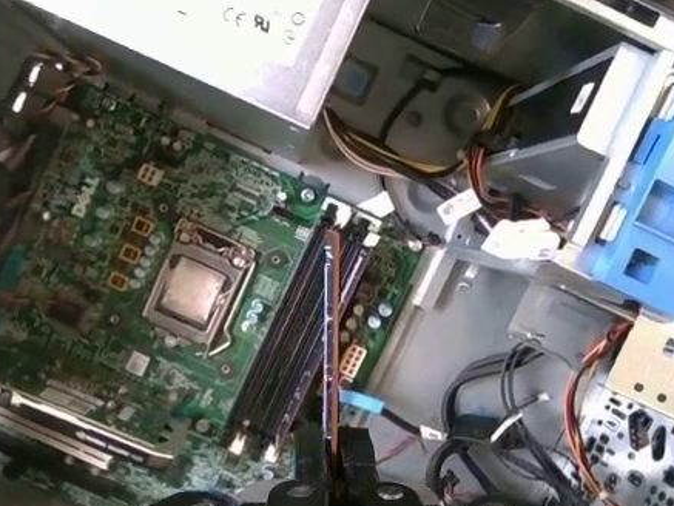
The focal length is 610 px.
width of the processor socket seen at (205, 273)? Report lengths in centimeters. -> ~4.9 cm
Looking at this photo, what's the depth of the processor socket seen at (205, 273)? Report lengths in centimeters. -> ~37.0 cm
